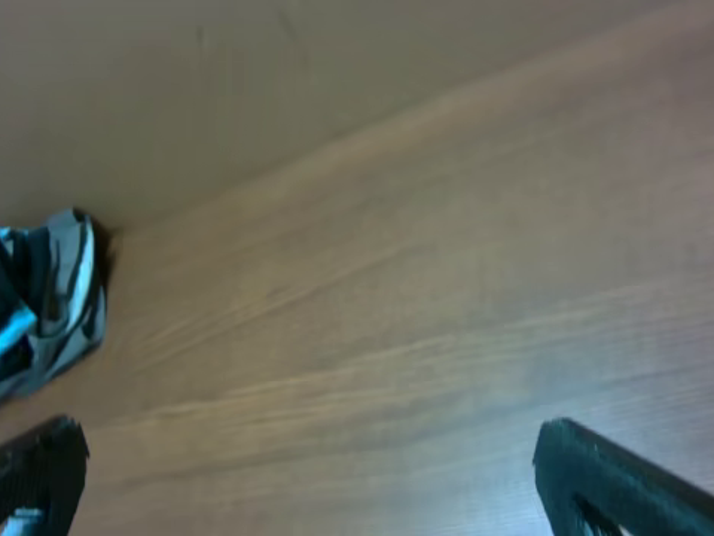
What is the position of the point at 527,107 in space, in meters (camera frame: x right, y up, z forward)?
(0.201, 0.190, 0.593)

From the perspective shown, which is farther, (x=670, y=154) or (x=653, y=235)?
(x=670, y=154)

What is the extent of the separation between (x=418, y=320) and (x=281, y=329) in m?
0.155

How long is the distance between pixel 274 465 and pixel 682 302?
354 millimetres

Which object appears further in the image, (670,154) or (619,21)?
(619,21)

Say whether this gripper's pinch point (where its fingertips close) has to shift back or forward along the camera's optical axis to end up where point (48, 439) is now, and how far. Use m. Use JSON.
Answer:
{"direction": "back", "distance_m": 0.017}

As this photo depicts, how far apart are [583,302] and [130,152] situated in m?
0.628

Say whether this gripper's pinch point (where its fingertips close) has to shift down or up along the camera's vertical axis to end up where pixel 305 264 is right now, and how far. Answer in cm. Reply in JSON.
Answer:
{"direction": "up", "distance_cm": 3.9}

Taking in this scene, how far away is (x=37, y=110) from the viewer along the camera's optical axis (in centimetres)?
62.4

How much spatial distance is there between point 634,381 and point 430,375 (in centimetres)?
14.8

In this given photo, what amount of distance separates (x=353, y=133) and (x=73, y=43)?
1.259 feet

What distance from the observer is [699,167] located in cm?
45.2

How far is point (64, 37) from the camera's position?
1.836 ft

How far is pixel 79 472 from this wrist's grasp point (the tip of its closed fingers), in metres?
0.045

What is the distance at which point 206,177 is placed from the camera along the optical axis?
744 millimetres

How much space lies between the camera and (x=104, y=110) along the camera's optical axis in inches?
25.08

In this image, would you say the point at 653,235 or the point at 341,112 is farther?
the point at 341,112

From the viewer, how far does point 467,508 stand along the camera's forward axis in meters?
0.350

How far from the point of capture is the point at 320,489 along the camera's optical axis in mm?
399

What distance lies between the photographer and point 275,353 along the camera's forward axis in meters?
0.509

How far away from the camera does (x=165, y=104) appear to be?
643mm

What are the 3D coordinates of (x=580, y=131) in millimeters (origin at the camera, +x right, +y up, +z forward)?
(236, 145, 535)

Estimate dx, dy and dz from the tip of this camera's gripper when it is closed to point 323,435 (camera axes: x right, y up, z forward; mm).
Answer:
(-21, -114, 333)

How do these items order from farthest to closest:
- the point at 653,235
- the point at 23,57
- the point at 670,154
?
the point at 23,57 → the point at 670,154 → the point at 653,235

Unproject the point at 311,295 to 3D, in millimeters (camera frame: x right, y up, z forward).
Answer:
(-52, -31, 540)

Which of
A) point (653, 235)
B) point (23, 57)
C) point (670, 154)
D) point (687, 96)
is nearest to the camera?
point (653, 235)

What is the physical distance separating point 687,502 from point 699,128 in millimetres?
522
